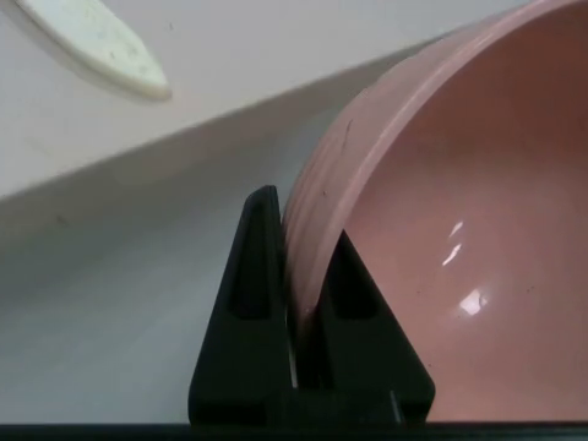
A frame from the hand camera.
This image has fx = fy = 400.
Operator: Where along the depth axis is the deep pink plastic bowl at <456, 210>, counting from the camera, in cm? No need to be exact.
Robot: 16
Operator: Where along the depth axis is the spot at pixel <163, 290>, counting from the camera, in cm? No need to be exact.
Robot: 24
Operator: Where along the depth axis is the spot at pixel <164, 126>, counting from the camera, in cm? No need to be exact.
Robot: 14
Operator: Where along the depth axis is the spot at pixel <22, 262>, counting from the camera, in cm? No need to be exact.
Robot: 15
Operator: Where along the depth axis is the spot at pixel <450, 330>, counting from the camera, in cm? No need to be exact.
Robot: 17
